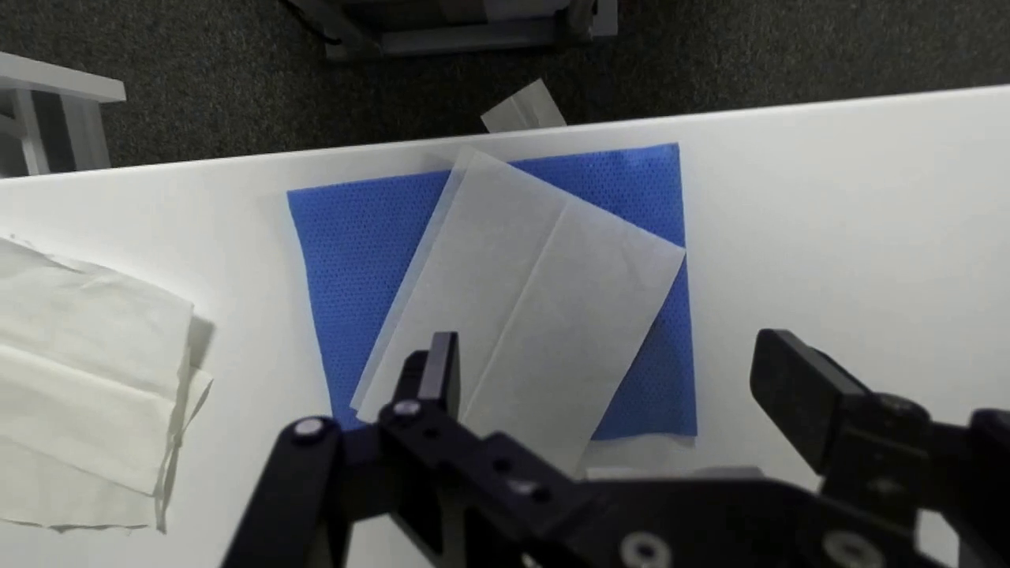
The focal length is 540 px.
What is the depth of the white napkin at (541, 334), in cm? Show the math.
Physical size ≈ 14.9 cm
Opposite edges: (416, 284), (627, 368)
Size in the image = √((627 - 416)² + (368 - 284)²) = 227 px
Depth = focal length × physical size / size in the image = 540 × 14.9 / 227 = 35.4 cm
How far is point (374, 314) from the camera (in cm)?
35.9
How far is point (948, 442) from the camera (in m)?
0.11
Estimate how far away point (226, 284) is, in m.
0.37
